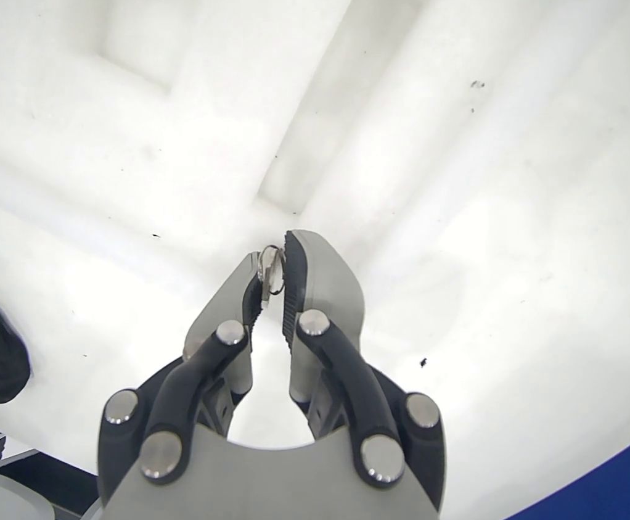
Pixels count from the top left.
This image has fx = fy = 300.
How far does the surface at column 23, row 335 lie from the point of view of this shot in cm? 22 cm.
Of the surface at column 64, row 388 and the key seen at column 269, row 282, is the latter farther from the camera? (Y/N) N.
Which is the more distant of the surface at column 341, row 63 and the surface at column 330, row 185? The surface at column 330, row 185.
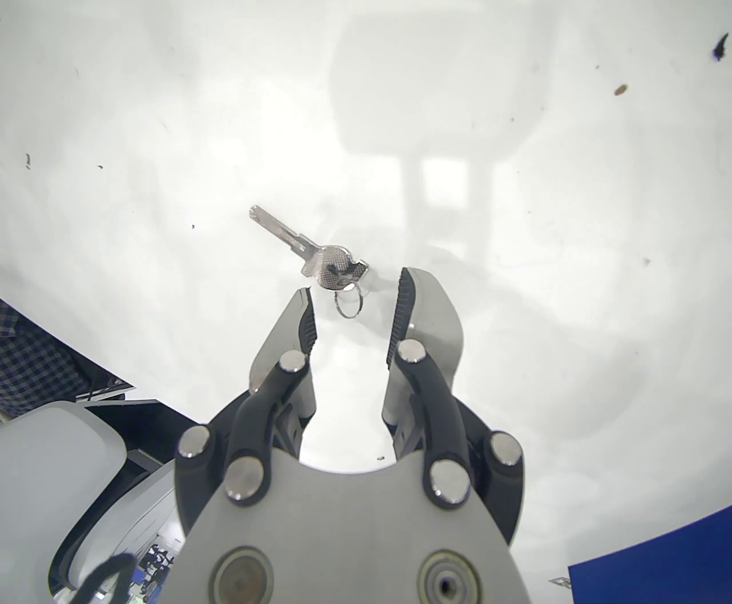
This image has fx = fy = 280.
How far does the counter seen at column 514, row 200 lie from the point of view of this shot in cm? 10 cm.
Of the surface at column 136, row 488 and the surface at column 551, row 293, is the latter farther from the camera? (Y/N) N.
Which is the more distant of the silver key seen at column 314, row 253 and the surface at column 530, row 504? The surface at column 530, row 504.
